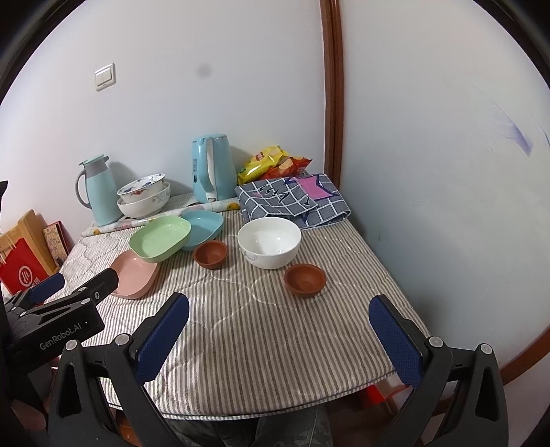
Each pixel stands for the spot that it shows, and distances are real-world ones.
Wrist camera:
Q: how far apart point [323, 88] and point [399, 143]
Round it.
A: The 3D distance between point [323, 88] and point [399, 143] comes to 39cm.
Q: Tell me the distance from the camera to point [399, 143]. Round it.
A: Along the camera's viewing axis, point [399, 143] is 42cm out.
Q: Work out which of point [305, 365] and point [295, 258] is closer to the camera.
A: Point [305, 365] and point [295, 258] differ in depth, and the closer of them is point [305, 365].
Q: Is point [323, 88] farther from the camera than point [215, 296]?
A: Yes
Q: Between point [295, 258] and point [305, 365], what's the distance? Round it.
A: In the real scene, point [295, 258] and point [305, 365] are separated by 22cm, point to point.
